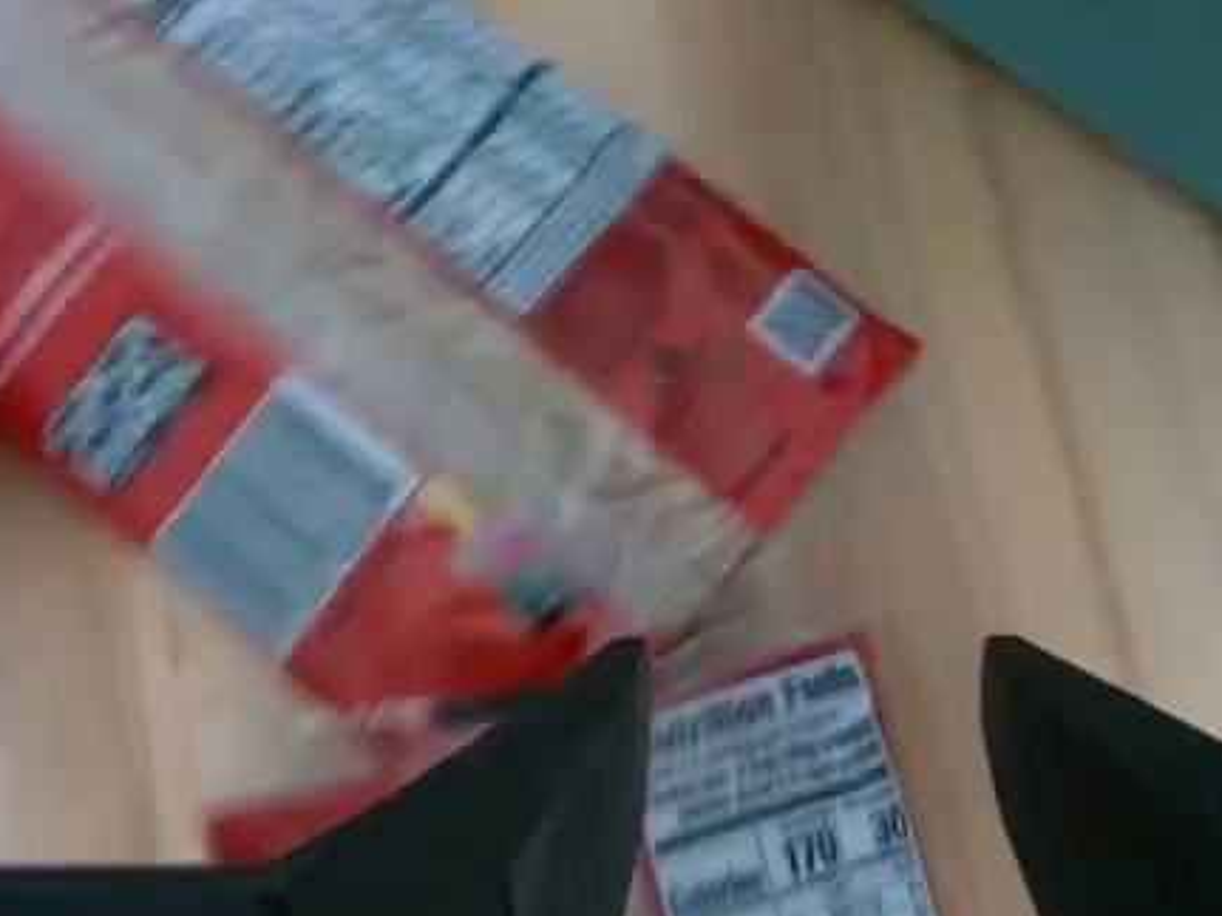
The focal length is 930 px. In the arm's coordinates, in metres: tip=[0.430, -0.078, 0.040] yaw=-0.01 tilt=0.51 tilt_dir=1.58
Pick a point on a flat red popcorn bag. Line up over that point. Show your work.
Flat red popcorn bag: at (761, 778)
Going straight down, the gripper lands at: (806, 666)
Offset right in the image ≈ -0.007 m
Offset up in the image ≈ -0.017 m
Image right, in the arm's axes = (cos(yaw), sin(yaw)) = (cos(-0.01), sin(-0.01)) = (1.000, -0.010)
Image up, in the arm's axes = (-sin(yaw), cos(yaw)) = (0.010, 1.000)
Move = offset right × image right + offset up × image up = -0.007 × (1.000, -0.010) + (-0.017) × (0.010, 1.000) = (-0.007, -0.017) m
Goal = tip + move = (0.430, -0.078) + (-0.007, -0.017) = (0.423, -0.095) m
Distance to move = √((-0.007)² + (-0.017)²) = 0.018 m
Already lined up (within 0.02 m)? 0.018 < 0.02, so yes
